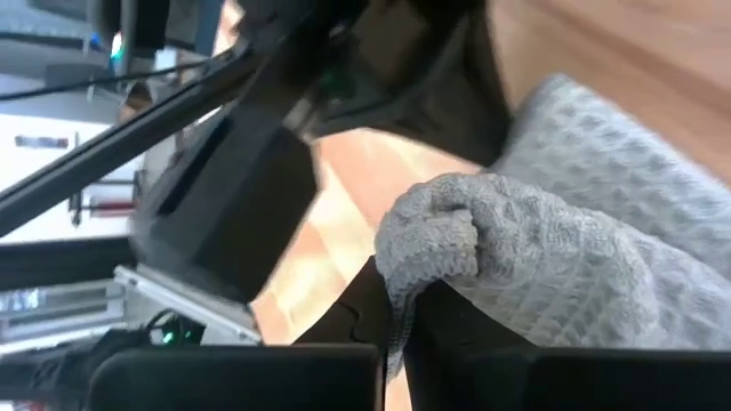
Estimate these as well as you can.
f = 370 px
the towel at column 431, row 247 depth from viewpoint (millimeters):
88
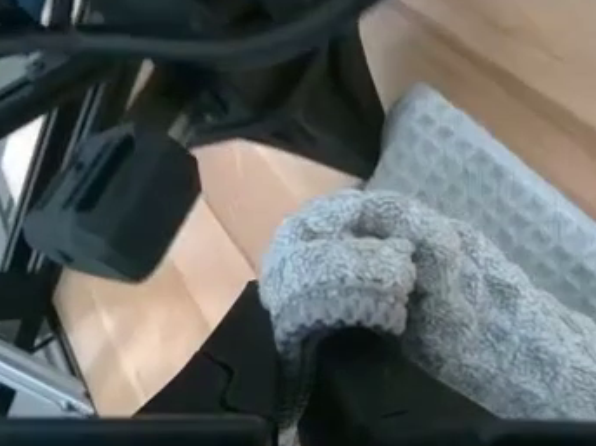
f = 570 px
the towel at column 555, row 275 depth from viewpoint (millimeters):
171
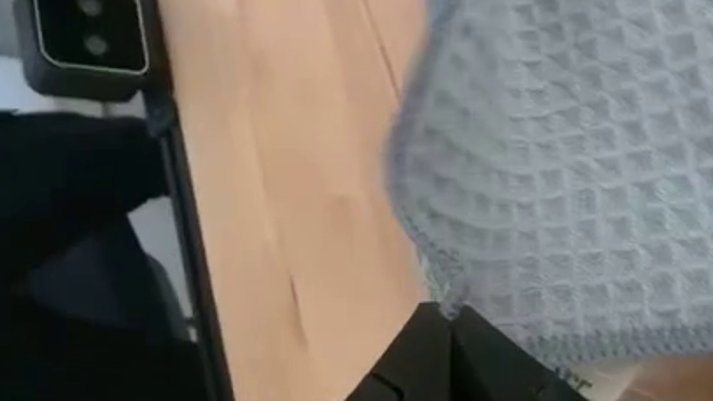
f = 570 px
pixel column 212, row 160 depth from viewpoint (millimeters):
252
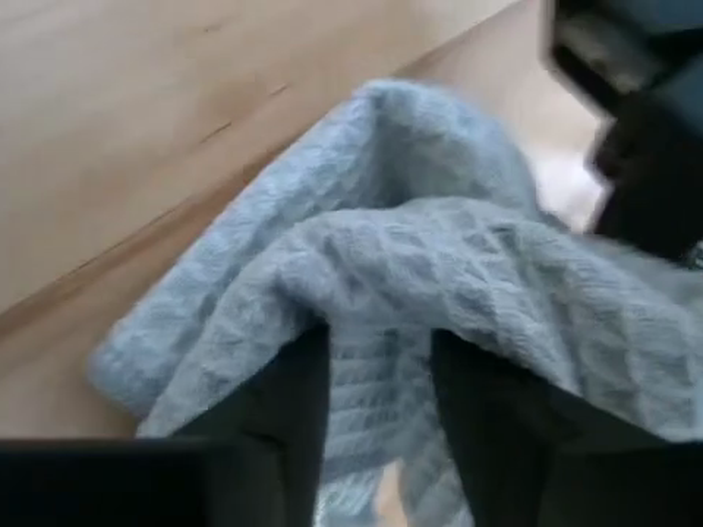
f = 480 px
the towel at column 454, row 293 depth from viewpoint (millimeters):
82
